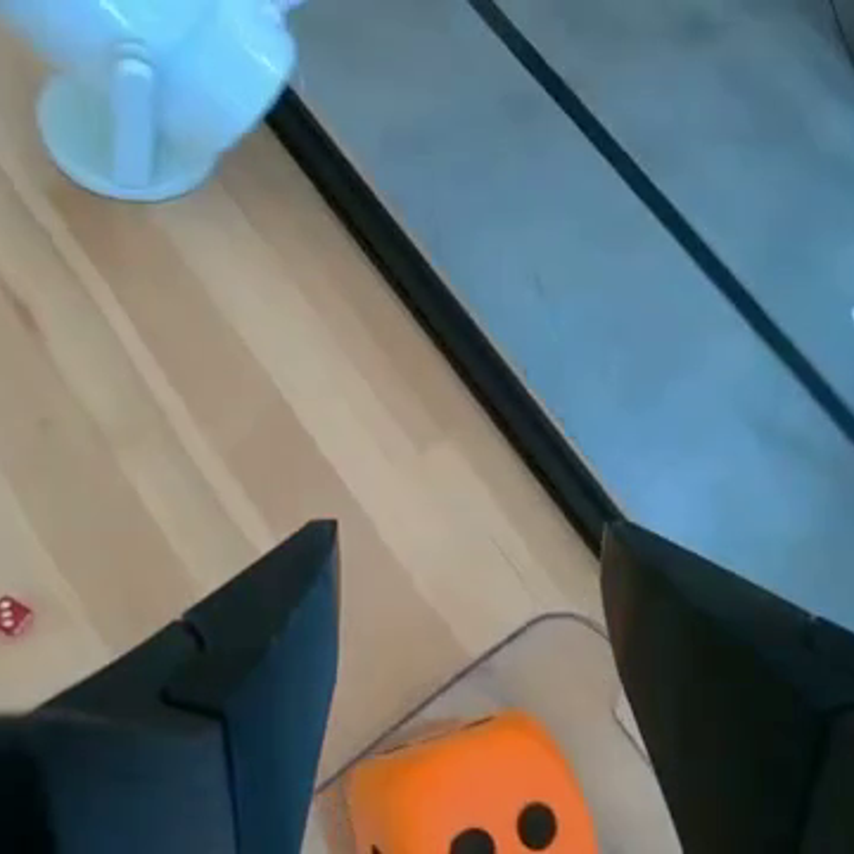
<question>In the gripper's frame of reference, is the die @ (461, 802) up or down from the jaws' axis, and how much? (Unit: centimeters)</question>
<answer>down 18.8 cm</answer>
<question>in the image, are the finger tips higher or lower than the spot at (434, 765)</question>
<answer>higher</answer>
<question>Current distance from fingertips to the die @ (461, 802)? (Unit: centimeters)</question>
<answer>22.9 cm</answer>
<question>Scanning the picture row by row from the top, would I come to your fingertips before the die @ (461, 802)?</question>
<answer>yes</answer>
